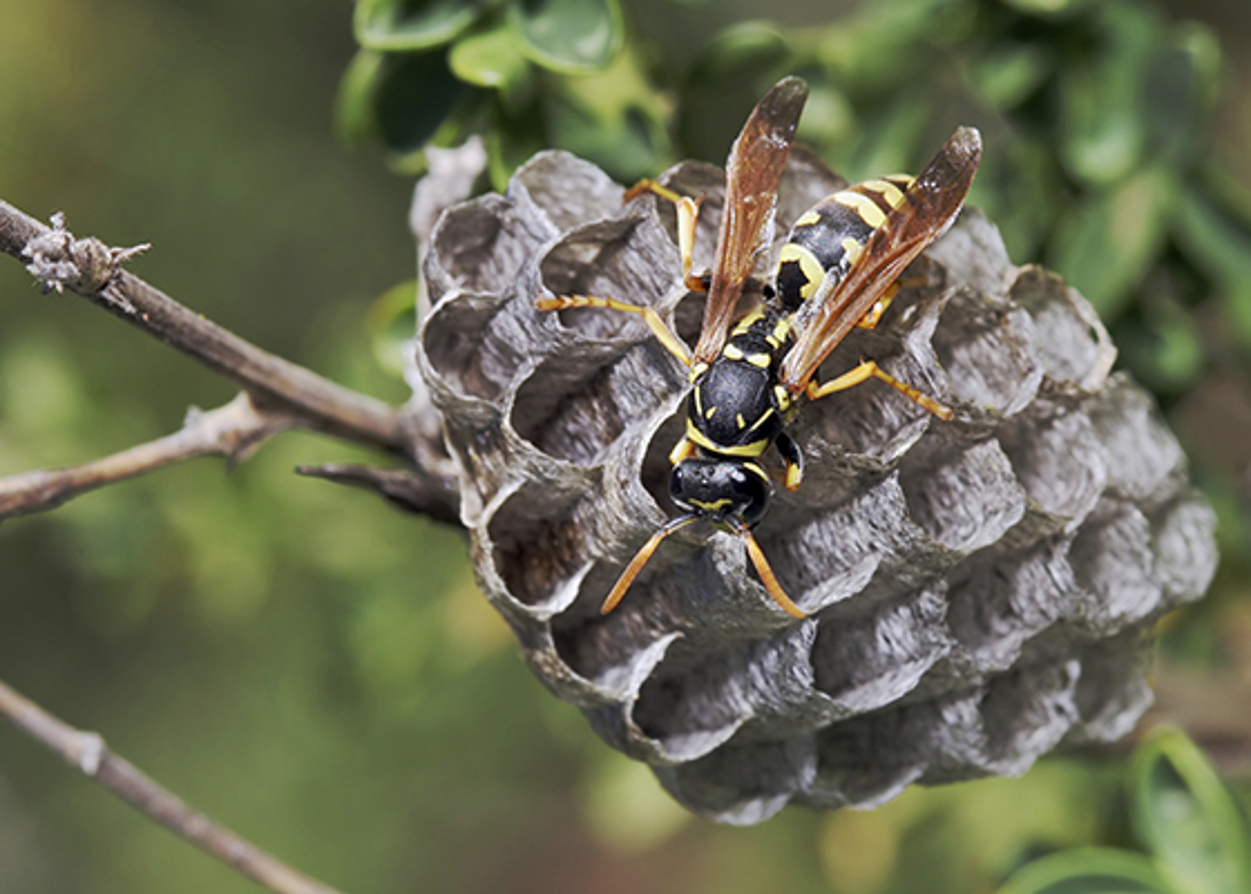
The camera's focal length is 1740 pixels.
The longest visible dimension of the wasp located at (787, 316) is 24 mm.
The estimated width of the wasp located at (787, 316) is 15 mm.
